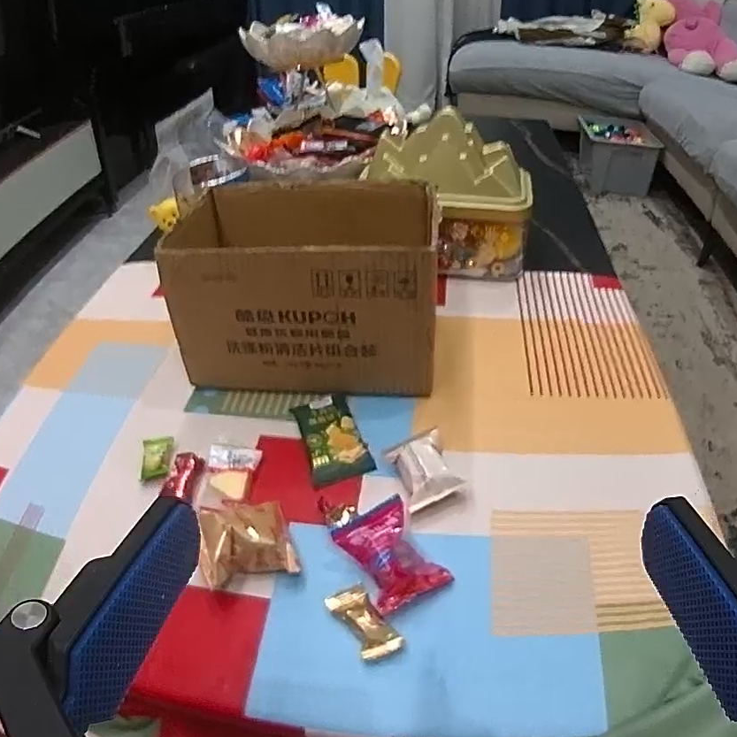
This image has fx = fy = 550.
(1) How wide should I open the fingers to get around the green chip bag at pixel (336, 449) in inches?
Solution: 1.8 inches
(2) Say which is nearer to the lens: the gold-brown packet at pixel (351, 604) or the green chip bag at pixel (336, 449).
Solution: the gold-brown packet
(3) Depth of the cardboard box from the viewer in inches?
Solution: 16.6 inches
